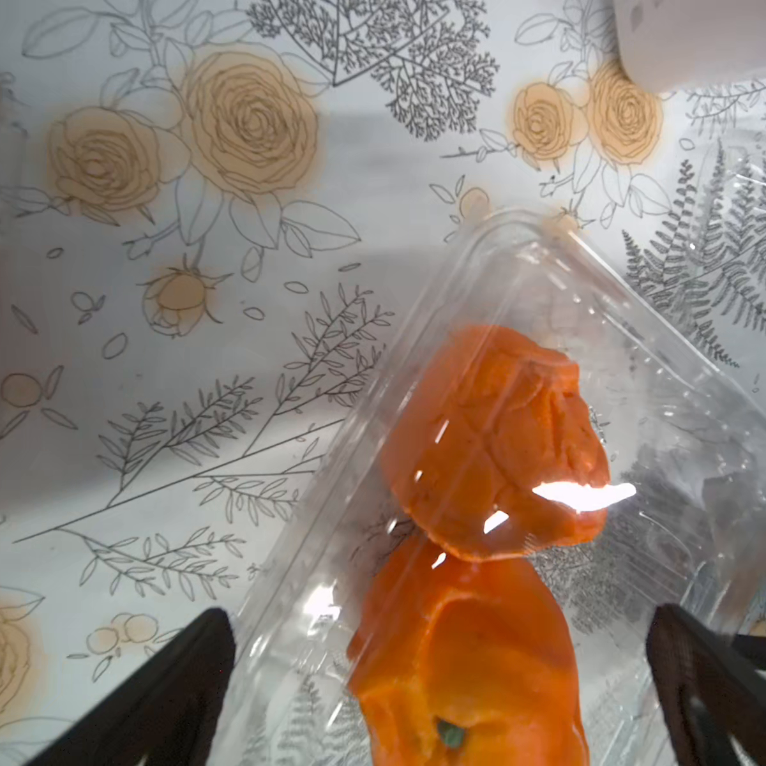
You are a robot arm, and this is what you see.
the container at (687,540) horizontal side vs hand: Right
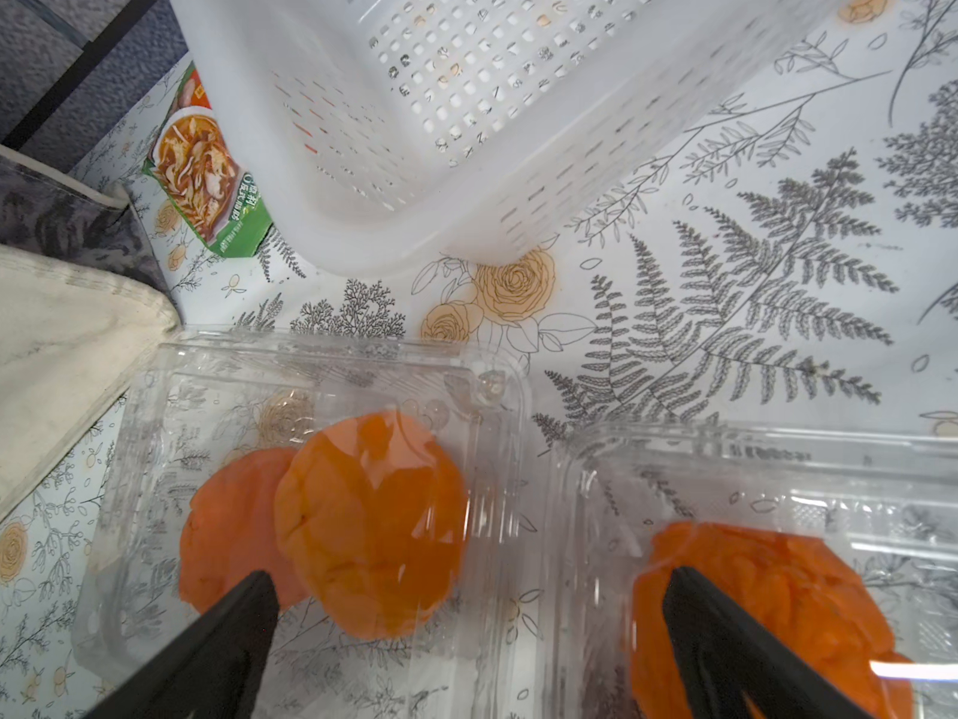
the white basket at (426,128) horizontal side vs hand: Left
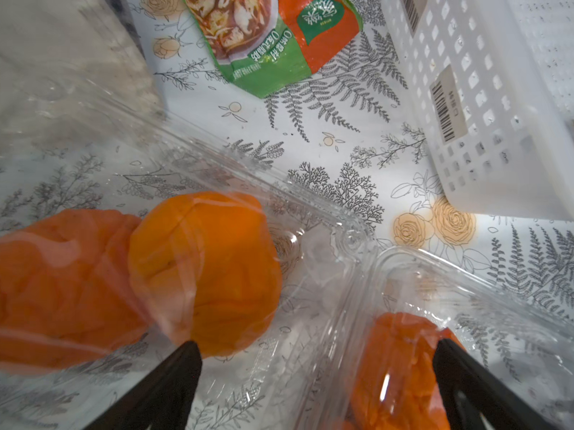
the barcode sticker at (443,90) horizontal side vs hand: Right
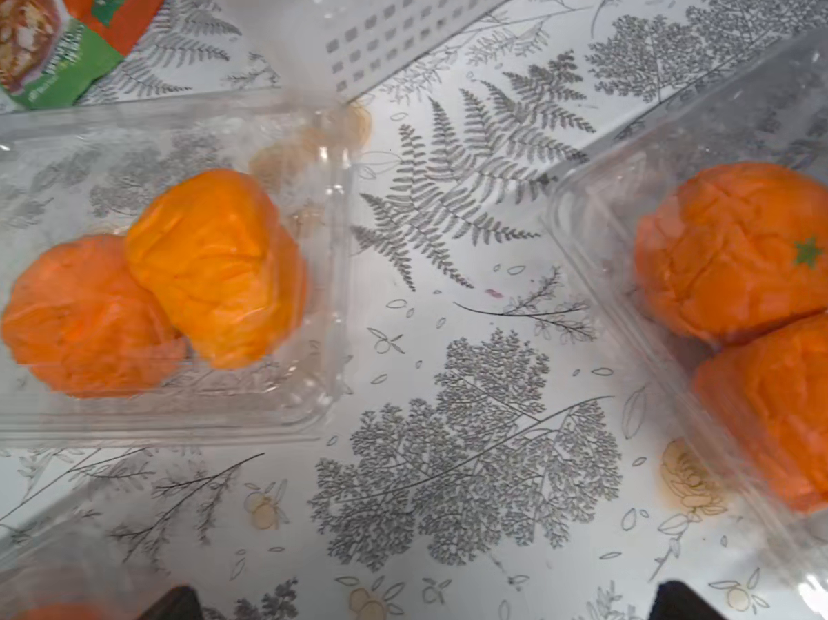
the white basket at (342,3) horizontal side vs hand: Left
